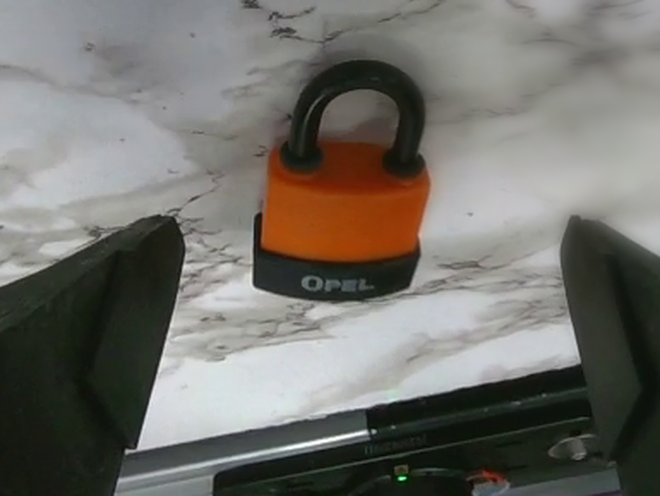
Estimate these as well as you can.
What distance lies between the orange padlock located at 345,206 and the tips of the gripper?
roughly 20 mm
